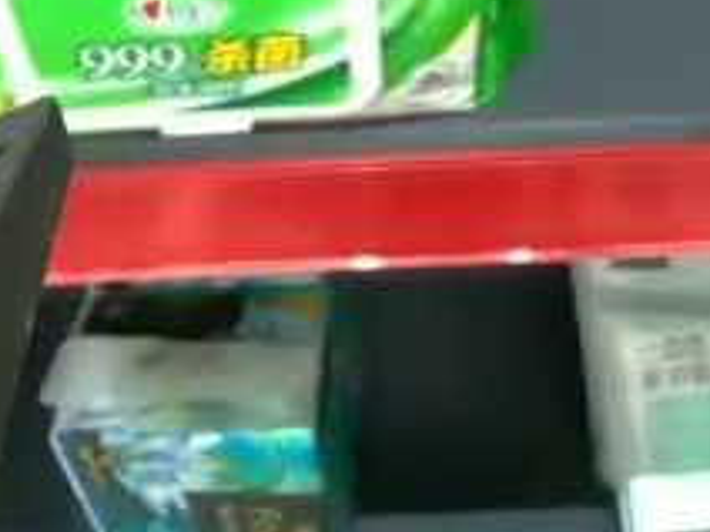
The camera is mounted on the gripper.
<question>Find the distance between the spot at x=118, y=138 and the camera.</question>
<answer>36cm</answer>
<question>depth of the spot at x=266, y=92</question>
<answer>35cm</answer>
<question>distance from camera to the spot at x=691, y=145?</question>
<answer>36cm</answer>
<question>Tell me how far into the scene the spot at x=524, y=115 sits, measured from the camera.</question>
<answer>36cm</answer>
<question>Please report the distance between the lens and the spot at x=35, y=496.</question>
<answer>75cm</answer>
